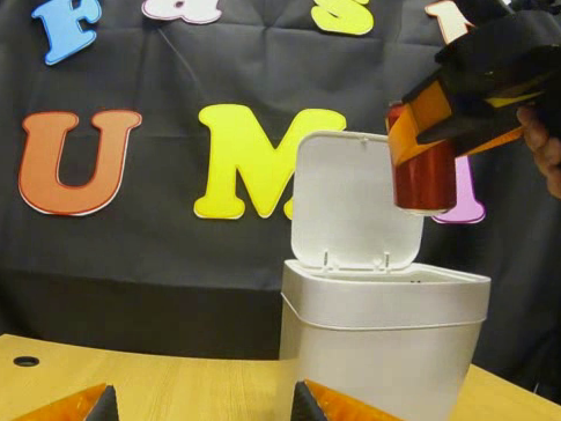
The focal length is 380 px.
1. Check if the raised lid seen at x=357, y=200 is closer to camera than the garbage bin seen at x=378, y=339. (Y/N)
N
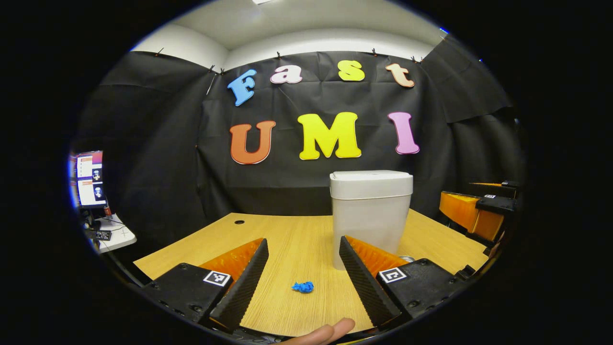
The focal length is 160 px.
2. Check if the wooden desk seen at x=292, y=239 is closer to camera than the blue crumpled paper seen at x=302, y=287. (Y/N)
N
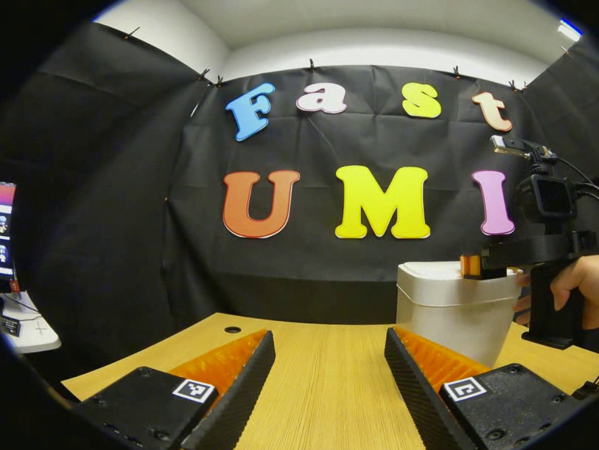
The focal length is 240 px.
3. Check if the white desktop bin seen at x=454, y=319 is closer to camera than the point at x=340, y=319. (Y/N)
Y
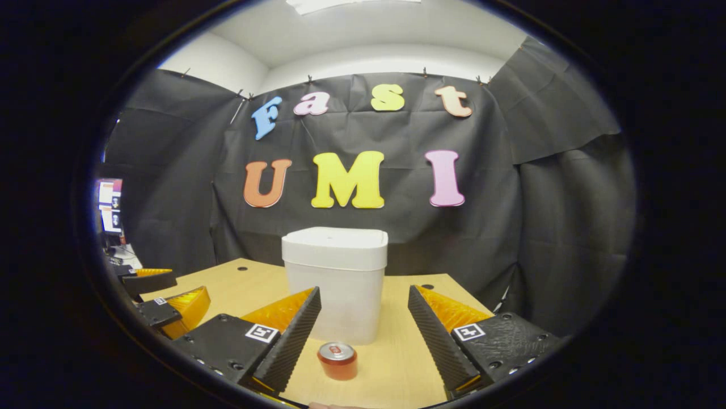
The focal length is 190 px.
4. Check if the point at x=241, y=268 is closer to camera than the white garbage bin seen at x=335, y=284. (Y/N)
N
